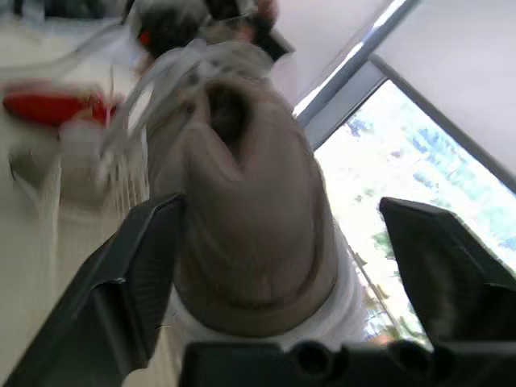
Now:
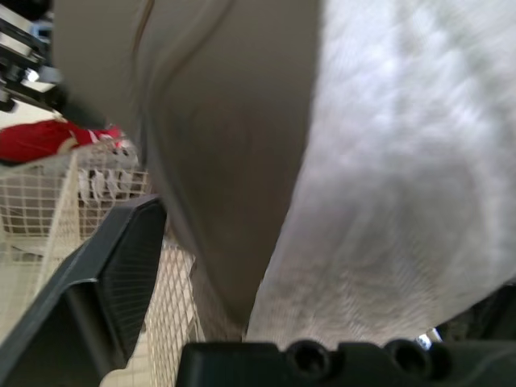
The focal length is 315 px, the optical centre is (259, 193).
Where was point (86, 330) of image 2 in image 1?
on the gripper
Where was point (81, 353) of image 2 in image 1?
on the gripper
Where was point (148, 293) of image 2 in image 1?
on the gripper
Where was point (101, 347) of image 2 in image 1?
on the gripper
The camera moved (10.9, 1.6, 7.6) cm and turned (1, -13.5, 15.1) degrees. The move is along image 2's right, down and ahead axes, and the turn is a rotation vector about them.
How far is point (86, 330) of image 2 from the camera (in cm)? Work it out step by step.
In image 1: it moves with the camera, so can't triangulate
Depth ≈ 6.1 cm
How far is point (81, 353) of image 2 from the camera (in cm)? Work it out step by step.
In image 1: it moves with the camera, so can't triangulate
Depth ≈ 6.0 cm
